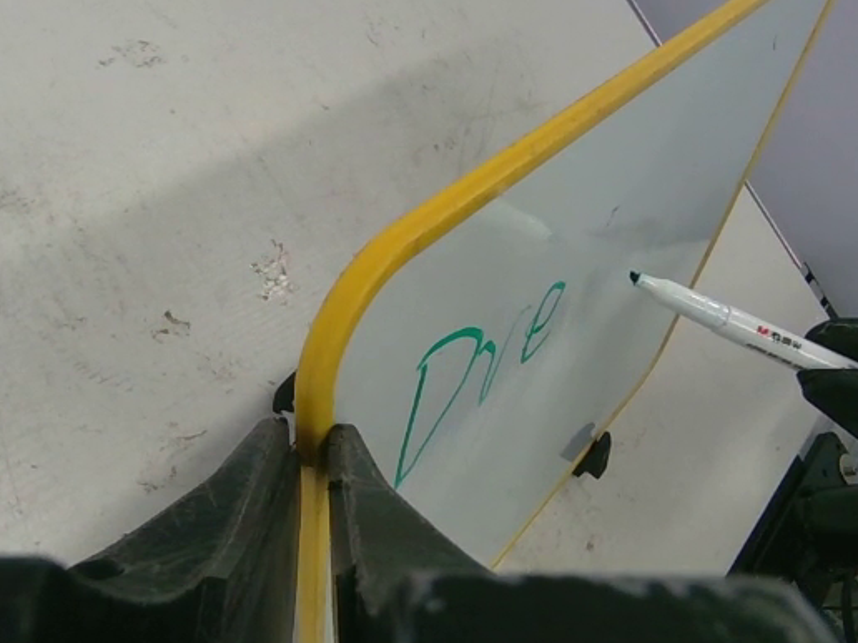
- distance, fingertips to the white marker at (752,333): 6.1 in.
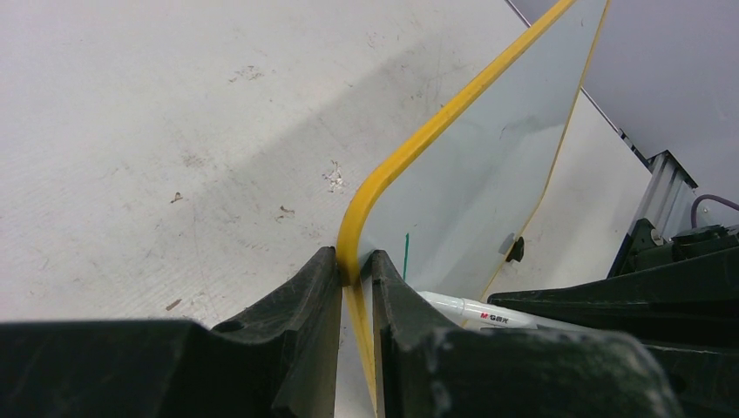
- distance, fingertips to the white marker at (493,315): 3.6 in.
